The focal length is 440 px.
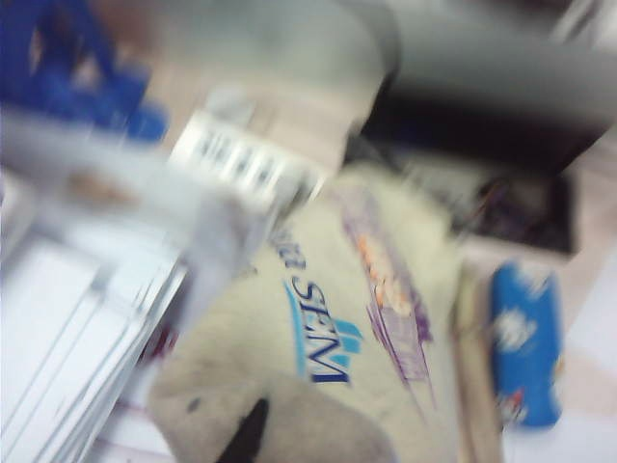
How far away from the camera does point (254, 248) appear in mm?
416

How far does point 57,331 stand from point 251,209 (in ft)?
0.62

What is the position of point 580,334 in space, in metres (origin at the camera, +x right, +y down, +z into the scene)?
(0.274, 0.105, 0.456)

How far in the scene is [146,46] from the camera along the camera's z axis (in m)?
0.48

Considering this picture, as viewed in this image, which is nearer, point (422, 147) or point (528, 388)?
point (528, 388)

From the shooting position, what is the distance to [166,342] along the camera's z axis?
38.9 centimetres

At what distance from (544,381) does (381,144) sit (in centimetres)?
28.8

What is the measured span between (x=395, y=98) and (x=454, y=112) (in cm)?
6.1

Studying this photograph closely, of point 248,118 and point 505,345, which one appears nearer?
point 505,345

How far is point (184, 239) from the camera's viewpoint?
1.356ft

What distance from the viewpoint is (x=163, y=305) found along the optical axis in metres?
0.38

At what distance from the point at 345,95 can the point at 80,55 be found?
0.949 feet

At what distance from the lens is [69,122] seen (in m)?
0.47

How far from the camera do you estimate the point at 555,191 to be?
508mm

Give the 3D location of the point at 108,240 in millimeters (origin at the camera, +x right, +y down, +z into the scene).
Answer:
(-188, 7, 398)

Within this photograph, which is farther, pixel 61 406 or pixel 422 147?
pixel 422 147

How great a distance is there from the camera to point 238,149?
1.607 feet

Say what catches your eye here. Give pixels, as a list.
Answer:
- cloth (318, 319)
